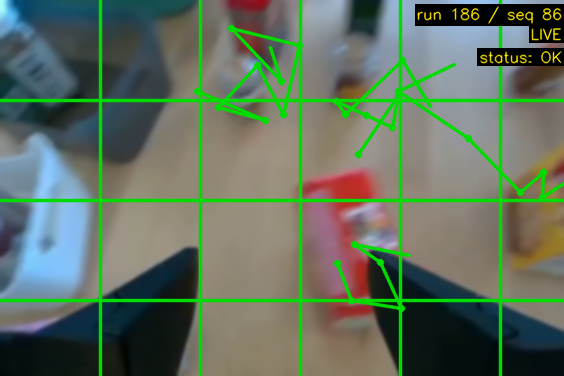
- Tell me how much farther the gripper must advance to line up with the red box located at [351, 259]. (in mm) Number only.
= 53
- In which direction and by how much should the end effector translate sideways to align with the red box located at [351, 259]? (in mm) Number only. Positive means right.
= 38
